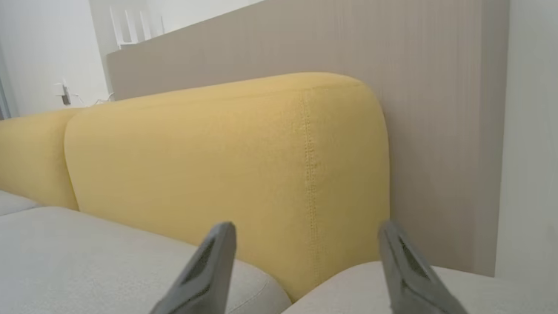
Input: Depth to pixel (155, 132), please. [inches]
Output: About 35.9 inches.
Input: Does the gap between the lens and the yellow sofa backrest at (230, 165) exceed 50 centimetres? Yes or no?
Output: Yes.
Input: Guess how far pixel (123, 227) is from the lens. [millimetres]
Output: About 939 millimetres.
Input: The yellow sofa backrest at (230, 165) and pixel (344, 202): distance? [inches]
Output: About 9.2 inches.
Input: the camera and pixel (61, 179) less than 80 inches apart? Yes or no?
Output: Yes.
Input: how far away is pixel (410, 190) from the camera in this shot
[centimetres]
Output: About 80.4 centimetres.
